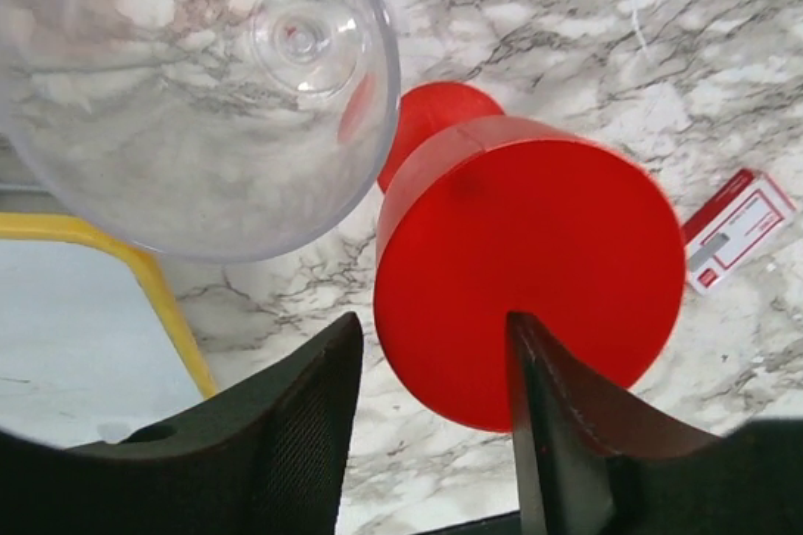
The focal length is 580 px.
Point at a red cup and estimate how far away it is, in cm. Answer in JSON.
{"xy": [510, 214], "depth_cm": 13.9}
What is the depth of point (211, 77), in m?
0.268
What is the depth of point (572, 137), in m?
0.133
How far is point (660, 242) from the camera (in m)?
0.146
